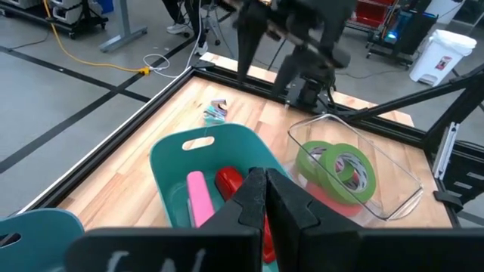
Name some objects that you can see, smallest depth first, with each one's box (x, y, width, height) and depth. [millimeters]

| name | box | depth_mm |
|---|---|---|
| teal plastic bin | [0, 209, 84, 63] | 299 |
| pink eraser | [187, 172, 27, 55] | 369 |
| teal plastic bin | [150, 124, 136, 103] | 469 |
| green tape roll | [316, 144, 61, 60] | 474 |
| green tape roll | [296, 141, 59, 42] | 498 |
| clear plastic container | [282, 114, 141, 113] | 504 |
| white trash bin | [410, 29, 66, 57] | 2989 |

